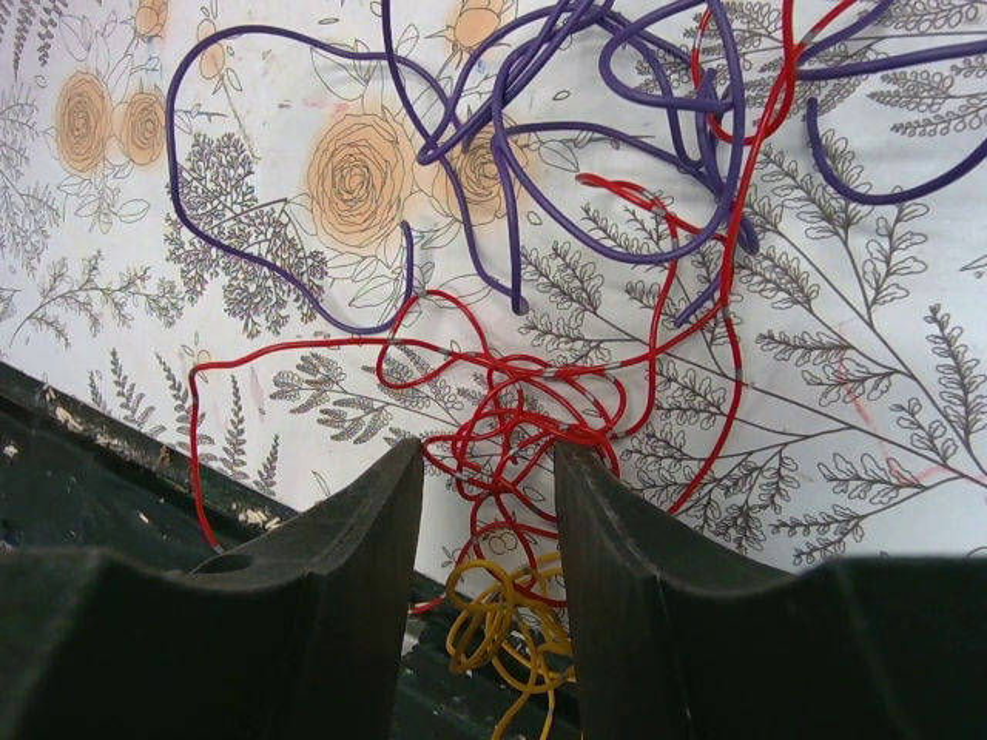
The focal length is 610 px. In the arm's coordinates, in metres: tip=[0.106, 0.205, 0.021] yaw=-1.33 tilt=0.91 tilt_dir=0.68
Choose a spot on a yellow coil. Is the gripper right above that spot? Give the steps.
Yellow coil: pixel (501, 615)
Going straight down, the gripper lands at: (510, 446)
Error right in the image ~ -0.003 m
Error up in the image ~ -0.048 m
Image right, in the arm's axes = (cos(yaw), sin(yaw)) = (cos(-1.33), sin(-1.33)) = (0.238, -0.971)
Image up, in the arm's axes = (-sin(yaw), cos(yaw)) = (0.971, 0.238)
Move = error right * image right + error up * image up = -0.003 * (0.238, -0.971) + (-0.048) * (0.971, 0.238) = (-0.047, -0.009) m
Goal = tip + move = (0.106, 0.205) + (-0.047, -0.009) = (0.059, 0.196) m
Distance to move = sqrt((-0.047)**2 + (-0.009)**2) = 0.048 m
Lined up (within 0.02 m)? 0.048 >= 0.02, so no
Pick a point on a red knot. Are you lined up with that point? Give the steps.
Red knot: pixel (517, 409)
Going straight down, the gripper lands at: (510, 446)
Error right in the image ~ 0.002 m
Error up in the image ~ 0.010 m
Image right, in the arm's axes = (cos(yaw), sin(yaw)) = (cos(-1.33), sin(-1.33)) = (0.238, -0.971)
Image up, in the arm's axes = (-sin(yaw), cos(yaw)) = (0.971, 0.238)
Move = error right * image right + error up * image up = 0.002 * (0.238, -0.971) + 0.010 * (0.971, 0.238) = (0.010, 0.000) m
Goal = tip + move = (0.106, 0.205) + (0.010, 0.000) = (0.116, 0.205) m
Distance to move = sqrt(0.010**2 + 0.000**2) = 0.010 m
Lined up (within 0.02 m)? 0.010 < 0.02, so yes
